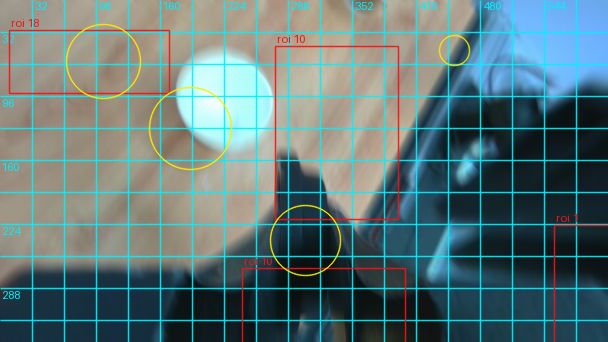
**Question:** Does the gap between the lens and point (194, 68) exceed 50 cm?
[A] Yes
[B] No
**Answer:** B

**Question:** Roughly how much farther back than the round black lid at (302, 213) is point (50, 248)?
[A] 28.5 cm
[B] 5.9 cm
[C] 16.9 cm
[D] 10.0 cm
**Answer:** C

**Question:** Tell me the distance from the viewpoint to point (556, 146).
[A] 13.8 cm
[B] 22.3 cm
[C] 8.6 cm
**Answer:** A

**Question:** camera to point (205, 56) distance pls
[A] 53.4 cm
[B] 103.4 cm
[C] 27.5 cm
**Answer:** C

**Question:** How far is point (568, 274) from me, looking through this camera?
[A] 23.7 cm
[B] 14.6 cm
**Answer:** B

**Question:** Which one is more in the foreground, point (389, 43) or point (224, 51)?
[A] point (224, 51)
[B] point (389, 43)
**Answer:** A

